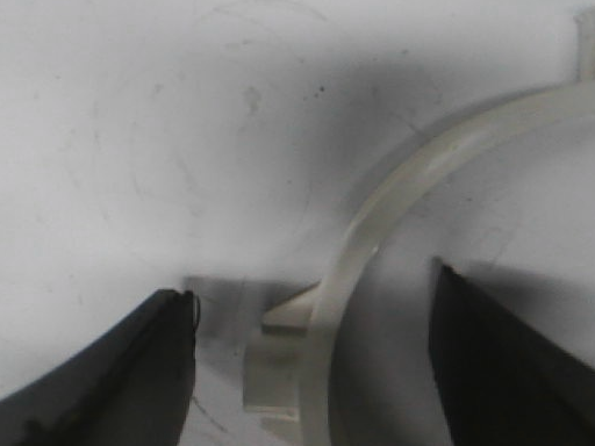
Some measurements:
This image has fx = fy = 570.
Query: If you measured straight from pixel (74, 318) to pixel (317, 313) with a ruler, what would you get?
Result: 0.061 m
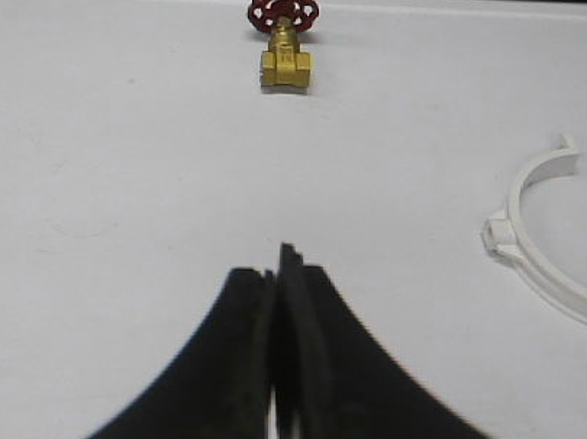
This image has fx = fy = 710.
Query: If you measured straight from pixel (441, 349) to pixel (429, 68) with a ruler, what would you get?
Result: 0.229 m
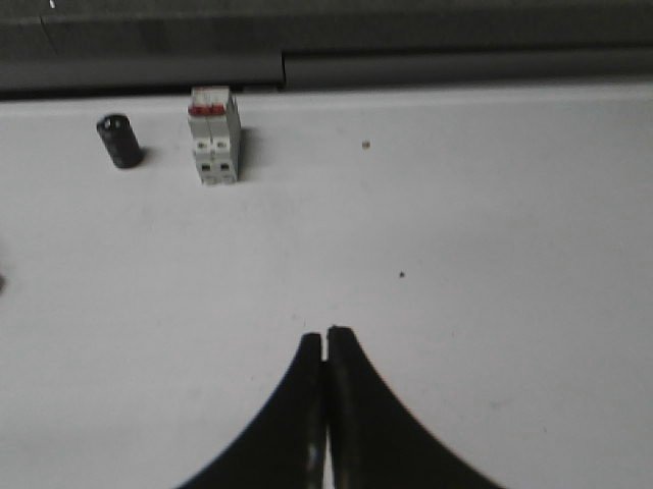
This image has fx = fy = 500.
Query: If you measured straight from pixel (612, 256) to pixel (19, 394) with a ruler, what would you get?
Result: 0.477 m
